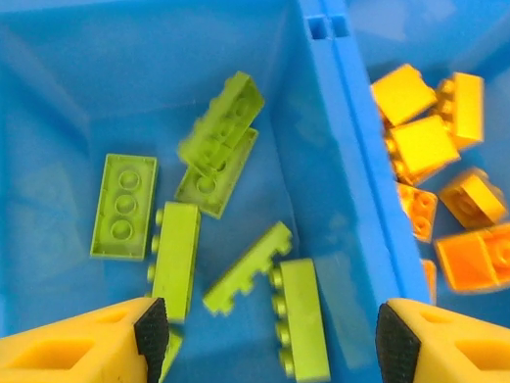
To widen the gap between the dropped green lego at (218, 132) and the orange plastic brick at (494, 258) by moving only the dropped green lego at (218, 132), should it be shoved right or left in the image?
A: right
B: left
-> B
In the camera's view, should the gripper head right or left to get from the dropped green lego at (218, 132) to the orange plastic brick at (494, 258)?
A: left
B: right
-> B
